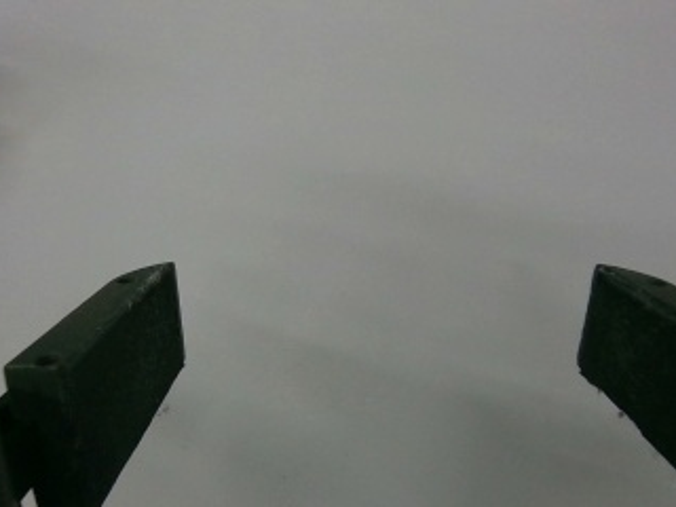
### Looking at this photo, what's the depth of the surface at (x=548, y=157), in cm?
around 16.7 cm

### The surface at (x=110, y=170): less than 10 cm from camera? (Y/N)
N

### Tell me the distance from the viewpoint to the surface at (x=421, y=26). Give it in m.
around 0.222 m

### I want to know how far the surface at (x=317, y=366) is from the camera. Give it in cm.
around 12.2 cm

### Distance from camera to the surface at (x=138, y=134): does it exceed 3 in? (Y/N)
Y

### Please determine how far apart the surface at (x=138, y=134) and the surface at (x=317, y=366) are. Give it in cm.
around 12.0 cm

